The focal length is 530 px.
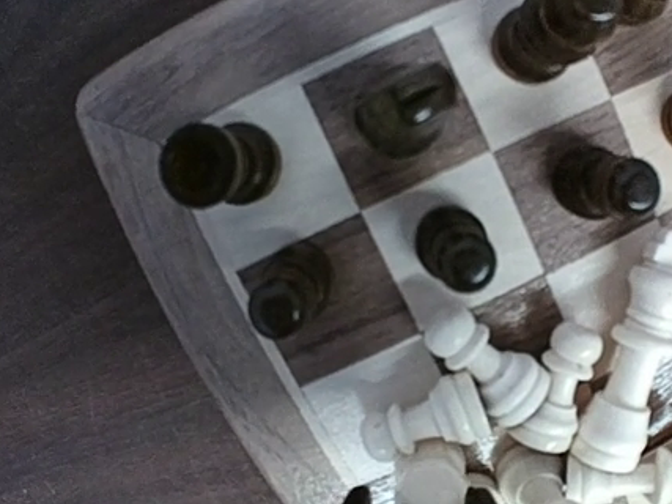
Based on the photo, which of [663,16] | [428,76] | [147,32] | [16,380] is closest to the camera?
[428,76]

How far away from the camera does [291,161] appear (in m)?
0.111

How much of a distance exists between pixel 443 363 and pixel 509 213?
0.036 meters

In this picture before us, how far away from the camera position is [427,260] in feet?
0.340

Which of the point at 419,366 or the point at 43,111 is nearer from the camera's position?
the point at 419,366

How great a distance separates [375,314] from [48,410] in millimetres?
122

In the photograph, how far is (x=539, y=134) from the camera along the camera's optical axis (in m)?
0.105

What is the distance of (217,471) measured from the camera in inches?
6.11

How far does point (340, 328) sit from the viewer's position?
0.117m

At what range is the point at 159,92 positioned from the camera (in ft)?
0.365

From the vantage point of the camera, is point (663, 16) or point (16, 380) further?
point (16, 380)

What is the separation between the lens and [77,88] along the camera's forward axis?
0.138m

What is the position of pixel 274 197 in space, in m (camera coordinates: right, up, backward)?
(-0.013, 0.011, -0.113)

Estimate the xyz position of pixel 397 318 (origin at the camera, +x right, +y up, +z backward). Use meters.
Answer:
(0.013, -0.015, -0.115)

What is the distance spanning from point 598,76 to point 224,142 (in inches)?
3.17

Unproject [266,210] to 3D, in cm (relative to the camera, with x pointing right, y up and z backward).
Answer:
(-1.5, 0.9, -11.3)

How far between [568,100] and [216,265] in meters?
0.086

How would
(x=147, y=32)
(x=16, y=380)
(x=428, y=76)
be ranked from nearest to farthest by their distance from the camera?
(x=428, y=76) < (x=147, y=32) < (x=16, y=380)

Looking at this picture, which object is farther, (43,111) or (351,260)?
(43,111)

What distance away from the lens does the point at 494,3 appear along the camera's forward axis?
101 mm

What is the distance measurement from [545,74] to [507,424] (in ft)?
0.236

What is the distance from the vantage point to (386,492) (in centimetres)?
12.3
